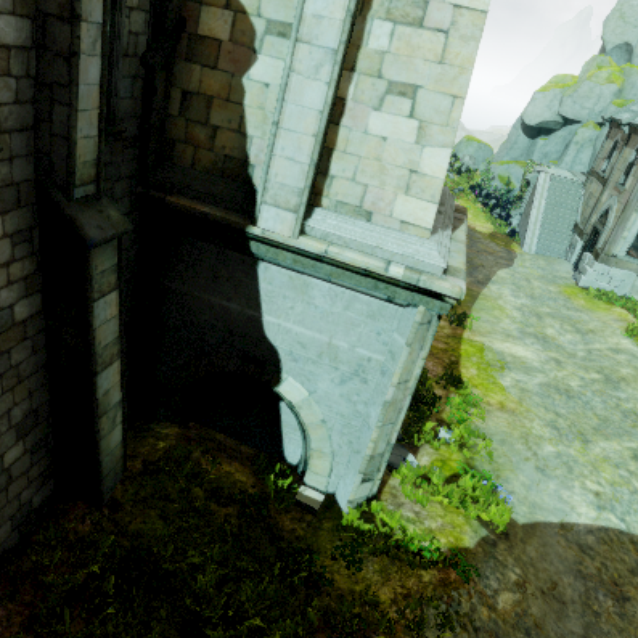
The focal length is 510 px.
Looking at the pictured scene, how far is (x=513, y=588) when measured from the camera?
9.55 metres

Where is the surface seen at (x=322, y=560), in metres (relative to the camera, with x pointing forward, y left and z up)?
(8.83, -0.03, -3.95)

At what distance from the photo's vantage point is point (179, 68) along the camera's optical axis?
7700 millimetres

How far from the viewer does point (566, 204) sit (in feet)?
100

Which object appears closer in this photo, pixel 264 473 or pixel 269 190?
pixel 269 190

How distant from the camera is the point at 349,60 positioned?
23.3 feet

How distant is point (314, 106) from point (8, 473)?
21.7 ft

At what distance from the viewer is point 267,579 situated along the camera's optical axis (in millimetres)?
8068

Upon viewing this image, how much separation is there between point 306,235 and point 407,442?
662cm

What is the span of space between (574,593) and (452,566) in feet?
8.57

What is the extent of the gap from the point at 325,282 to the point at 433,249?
1.76 metres

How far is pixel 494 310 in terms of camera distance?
2067 cm

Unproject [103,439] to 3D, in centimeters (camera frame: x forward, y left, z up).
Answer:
(777, 327, -180)

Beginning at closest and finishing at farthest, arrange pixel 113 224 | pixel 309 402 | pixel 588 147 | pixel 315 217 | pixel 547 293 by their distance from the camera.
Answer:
pixel 113 224, pixel 315 217, pixel 309 402, pixel 547 293, pixel 588 147

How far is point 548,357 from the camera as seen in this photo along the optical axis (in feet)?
57.4

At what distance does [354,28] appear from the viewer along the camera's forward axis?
273 inches

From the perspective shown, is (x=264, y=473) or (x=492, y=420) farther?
(x=492, y=420)

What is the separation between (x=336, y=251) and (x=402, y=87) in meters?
2.48

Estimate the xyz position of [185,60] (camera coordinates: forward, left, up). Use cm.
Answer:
(764, 208, 404)

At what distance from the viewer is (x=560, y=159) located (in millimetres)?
36603

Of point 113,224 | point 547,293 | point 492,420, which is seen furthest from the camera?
point 547,293

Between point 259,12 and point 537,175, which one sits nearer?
point 259,12

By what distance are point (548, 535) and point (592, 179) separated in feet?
83.6
